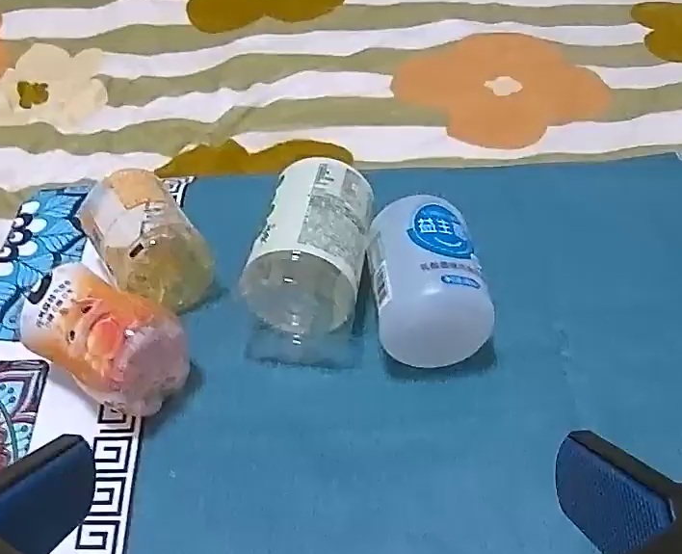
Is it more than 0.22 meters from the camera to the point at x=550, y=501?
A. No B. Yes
B
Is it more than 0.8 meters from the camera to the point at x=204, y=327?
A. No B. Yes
A
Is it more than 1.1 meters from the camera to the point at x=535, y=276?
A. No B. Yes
A
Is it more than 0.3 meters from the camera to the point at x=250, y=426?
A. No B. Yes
B
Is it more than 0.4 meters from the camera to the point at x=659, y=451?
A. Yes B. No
B
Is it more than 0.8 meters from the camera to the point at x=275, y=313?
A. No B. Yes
A
